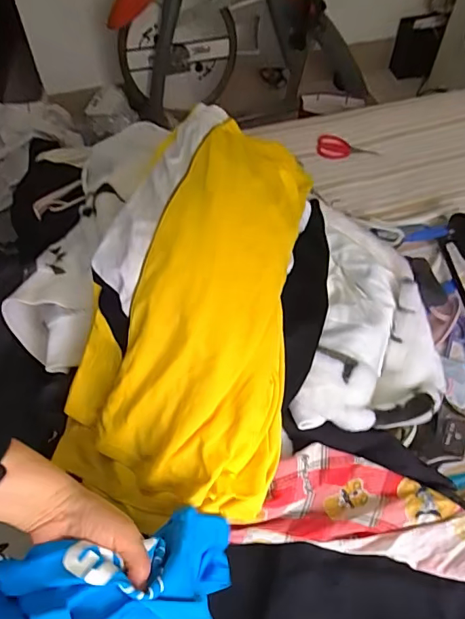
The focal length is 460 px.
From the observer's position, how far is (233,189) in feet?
2.062

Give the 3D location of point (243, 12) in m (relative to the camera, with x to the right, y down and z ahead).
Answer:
(0.044, -1.074, 2.081)

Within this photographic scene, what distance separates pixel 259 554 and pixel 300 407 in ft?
0.723

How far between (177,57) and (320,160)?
95.8 cm

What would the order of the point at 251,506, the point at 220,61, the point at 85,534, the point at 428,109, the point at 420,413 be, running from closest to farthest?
the point at 85,534
the point at 251,506
the point at 420,413
the point at 428,109
the point at 220,61

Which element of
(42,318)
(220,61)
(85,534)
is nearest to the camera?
(85,534)

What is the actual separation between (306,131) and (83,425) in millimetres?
1043

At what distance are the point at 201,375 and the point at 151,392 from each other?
73 mm

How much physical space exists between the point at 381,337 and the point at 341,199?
0.612 metres

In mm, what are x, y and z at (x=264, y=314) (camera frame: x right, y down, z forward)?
(39, 14, 587)

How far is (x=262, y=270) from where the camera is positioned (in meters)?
0.592

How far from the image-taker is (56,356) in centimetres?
71.2

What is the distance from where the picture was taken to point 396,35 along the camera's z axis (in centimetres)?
251.5

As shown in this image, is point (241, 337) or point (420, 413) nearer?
point (241, 337)

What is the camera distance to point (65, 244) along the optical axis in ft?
2.774

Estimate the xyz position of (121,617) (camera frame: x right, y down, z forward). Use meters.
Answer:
(-0.086, 0.235, 0.311)

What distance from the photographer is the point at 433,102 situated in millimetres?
1505

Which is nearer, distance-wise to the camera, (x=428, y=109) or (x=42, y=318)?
(x=42, y=318)

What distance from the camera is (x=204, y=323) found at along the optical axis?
1.866 feet

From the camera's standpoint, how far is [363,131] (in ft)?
4.642

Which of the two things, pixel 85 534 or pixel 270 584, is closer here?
pixel 85 534

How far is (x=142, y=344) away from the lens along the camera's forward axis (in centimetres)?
59.3

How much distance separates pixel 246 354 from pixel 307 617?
36.1cm
